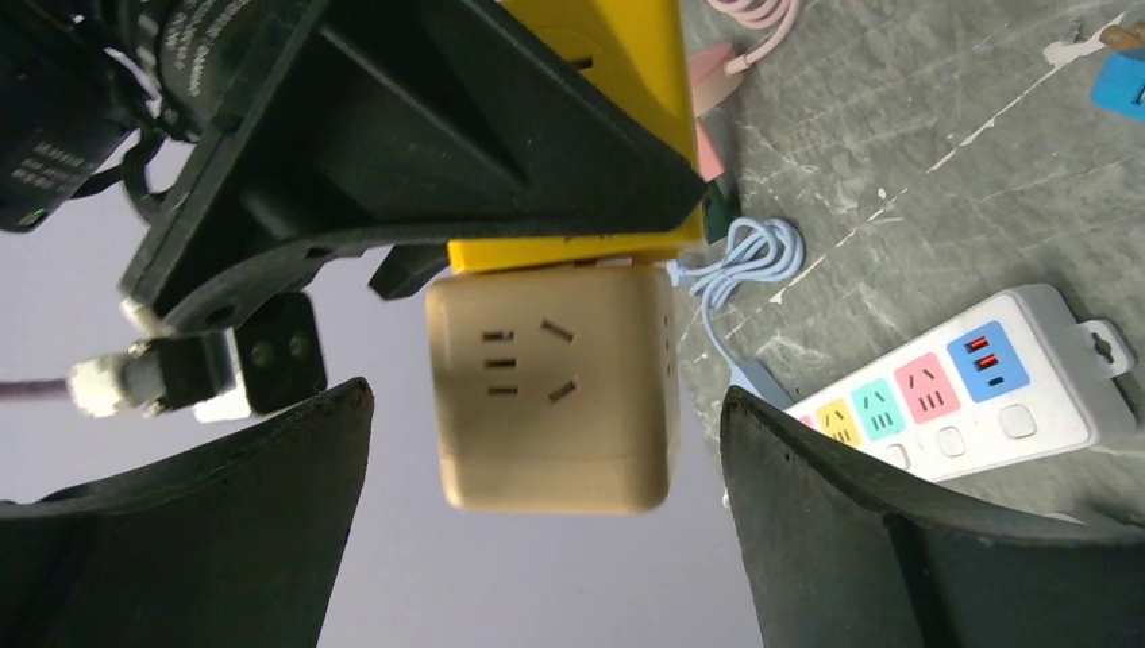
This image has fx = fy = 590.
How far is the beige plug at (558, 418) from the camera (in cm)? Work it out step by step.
True span ≈ 5.7 cm
Endpoints: (546, 268), (566, 512)
Span in the image = √((566 − 546)² + (512 − 268)²) = 245 px
Distance = focal length × true span / span in the image = 590 × 5.7 / 245 = 13.7 cm
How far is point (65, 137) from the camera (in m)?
0.167
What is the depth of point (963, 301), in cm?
33.8
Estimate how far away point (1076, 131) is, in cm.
26.1
